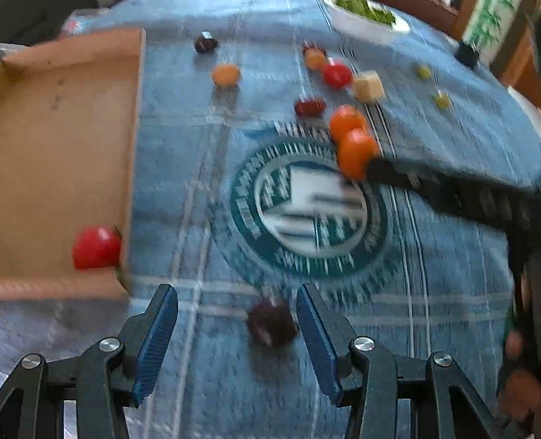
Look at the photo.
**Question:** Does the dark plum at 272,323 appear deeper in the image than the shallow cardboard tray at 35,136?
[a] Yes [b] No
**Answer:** b

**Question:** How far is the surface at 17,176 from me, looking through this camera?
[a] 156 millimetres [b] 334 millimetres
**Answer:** a

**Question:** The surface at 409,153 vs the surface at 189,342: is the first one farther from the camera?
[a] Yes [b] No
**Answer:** a

